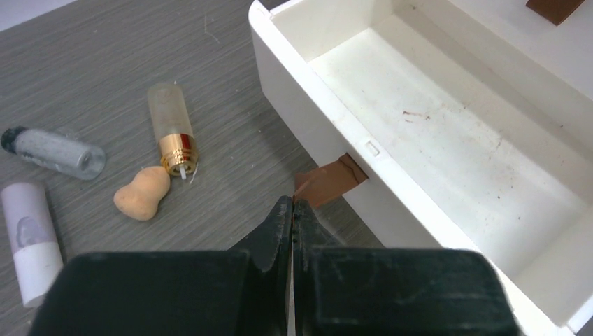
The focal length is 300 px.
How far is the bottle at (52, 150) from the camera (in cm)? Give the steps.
Real span ≈ 3.4 cm
Edge pixels: (47, 167), (58, 134)
Span in pixels = √((58 - 47)² + (167 - 134)²) = 35 px
Depth = focal length × real span / span in pixels = 300 × 3.4 / 35 = 29.1 cm
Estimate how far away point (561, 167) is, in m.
0.229
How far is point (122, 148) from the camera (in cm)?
32.6
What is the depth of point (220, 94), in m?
0.356
